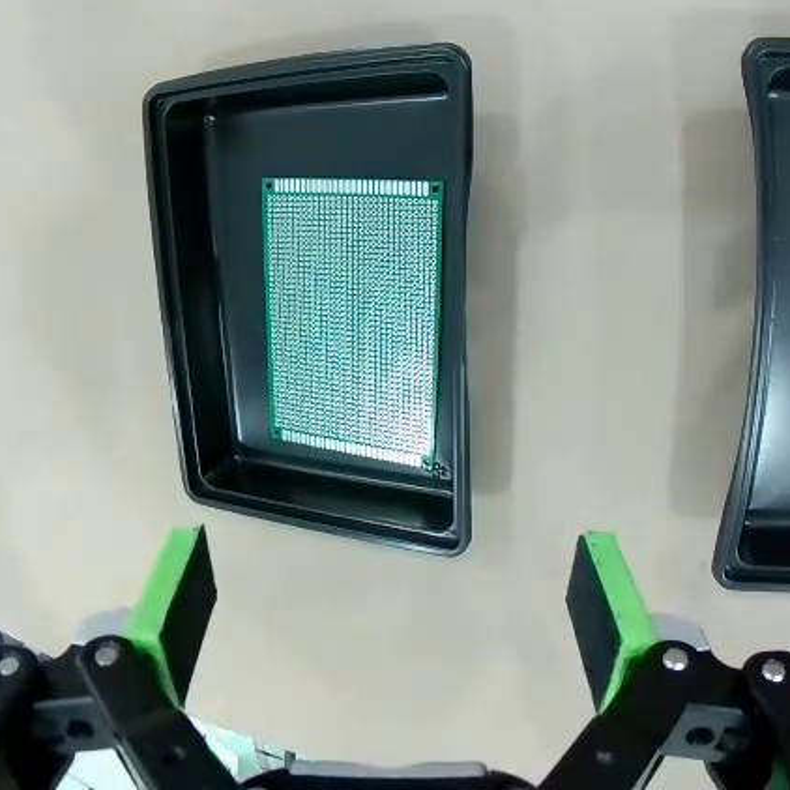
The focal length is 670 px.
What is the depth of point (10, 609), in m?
0.471
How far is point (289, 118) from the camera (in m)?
0.265
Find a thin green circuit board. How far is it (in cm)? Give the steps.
Position in the image: (351, 242)
Opposite edges: (345, 451), (353, 178)
Apparent size = √((353 - 345)² + (451 - 178)²) = 273 px
Physical size ≈ 11.9 cm
Depth = focal length × physical size / apparent size = 670 × 11.9 / 273 = 29.2 cm
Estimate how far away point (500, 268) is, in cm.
25.1
